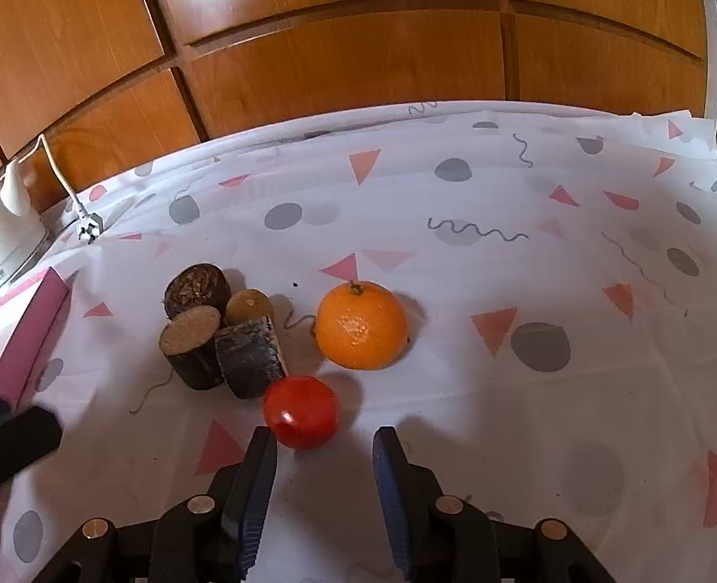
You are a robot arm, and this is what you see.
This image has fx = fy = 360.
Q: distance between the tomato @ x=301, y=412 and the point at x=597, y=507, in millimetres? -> ~118 millimeters
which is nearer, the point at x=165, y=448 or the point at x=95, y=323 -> the point at x=165, y=448
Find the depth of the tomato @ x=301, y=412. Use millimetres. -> ~122 millimeters
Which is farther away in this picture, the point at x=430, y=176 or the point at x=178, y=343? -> the point at x=430, y=176
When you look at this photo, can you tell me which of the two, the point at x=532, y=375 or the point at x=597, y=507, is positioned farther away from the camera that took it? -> the point at x=532, y=375
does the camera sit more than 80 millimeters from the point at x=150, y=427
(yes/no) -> yes
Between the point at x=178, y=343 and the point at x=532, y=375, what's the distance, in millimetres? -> ~159 millimeters
